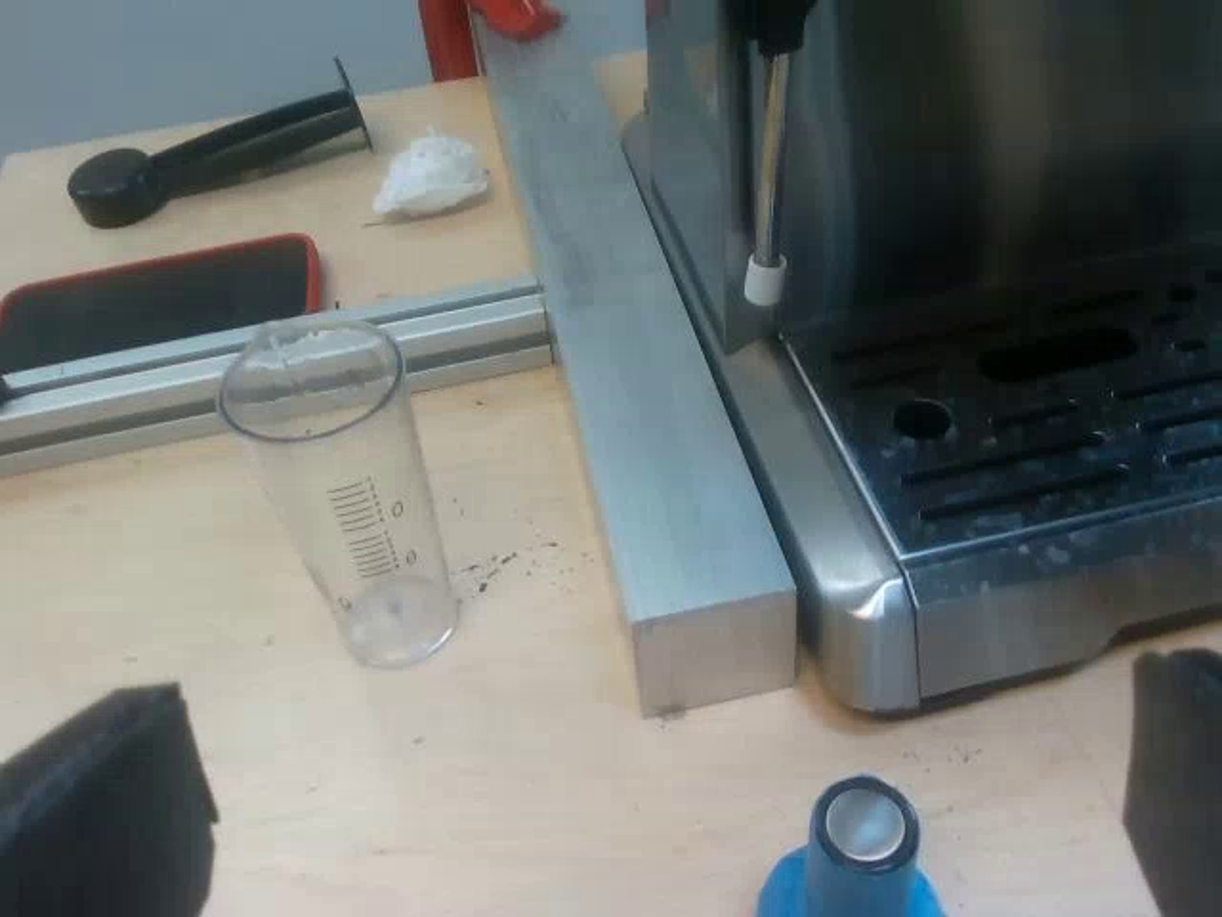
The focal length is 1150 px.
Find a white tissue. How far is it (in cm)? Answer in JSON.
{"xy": [440, 172], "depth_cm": 58.5}
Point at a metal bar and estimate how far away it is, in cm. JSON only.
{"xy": [707, 583], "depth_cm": 34.7}
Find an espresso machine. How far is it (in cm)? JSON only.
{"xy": [936, 214], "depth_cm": 39.5}
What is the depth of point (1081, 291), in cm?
41.7
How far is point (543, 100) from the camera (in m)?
0.57
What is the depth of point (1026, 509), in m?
0.35
